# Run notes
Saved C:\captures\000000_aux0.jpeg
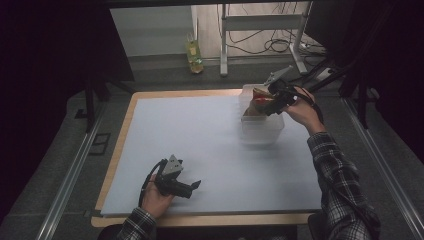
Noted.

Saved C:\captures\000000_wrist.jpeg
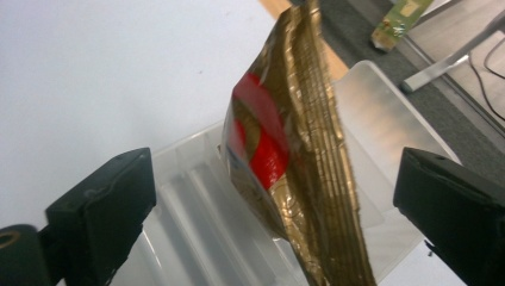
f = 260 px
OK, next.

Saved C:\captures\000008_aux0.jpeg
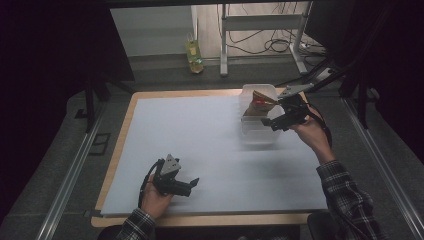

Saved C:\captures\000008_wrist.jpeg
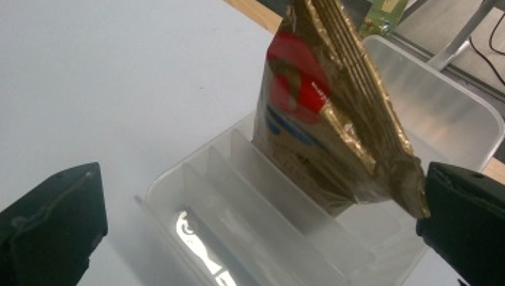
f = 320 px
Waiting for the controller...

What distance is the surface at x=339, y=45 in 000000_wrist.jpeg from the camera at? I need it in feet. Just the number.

4.1

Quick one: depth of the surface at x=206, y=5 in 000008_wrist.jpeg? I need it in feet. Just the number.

1.4

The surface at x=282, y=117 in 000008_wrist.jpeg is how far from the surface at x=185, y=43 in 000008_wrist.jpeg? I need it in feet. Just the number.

0.8

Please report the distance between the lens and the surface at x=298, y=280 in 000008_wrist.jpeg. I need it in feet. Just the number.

0.8

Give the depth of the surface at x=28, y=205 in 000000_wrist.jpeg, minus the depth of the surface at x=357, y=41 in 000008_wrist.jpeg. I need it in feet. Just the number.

0.3

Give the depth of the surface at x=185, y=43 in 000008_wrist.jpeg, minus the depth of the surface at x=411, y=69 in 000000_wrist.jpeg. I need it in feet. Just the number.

-2.9

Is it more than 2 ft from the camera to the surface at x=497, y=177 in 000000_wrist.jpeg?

yes

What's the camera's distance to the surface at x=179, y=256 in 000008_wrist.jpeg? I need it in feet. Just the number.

0.8

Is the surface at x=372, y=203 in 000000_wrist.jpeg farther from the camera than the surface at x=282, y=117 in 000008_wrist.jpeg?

yes

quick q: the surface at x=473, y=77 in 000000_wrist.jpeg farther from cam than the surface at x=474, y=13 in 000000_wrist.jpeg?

no

